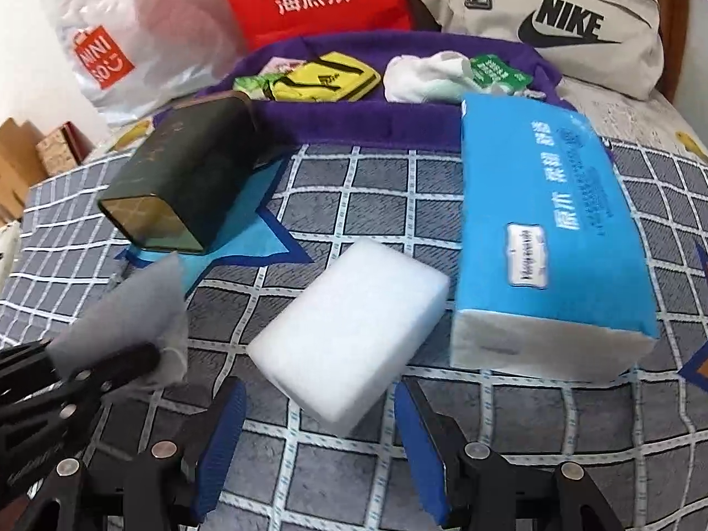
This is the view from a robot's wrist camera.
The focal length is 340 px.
Shifting the blue tissue pack at <553, 297> which way, left or right in the camera view, would widen the horizontal gap between it and the yellow pouch at <336, 76>?
right

Which way, left or right in the camera's view, would the yellow pouch at <336, 76> move if kicked on the side turned toward the blue tissue pack at <553, 297>?
left

Someone ordered these by distance from the lens, farthest first: the yellow pouch at <336, 76>, then the white sponge block at <342, 341>. Is that correct or wrong?
correct

Suppose a laser rangefinder on the camera measures both. Which reflection returns sooner, the yellow pouch at <336, 76> or the blue tissue pack at <553, 297>?
the blue tissue pack

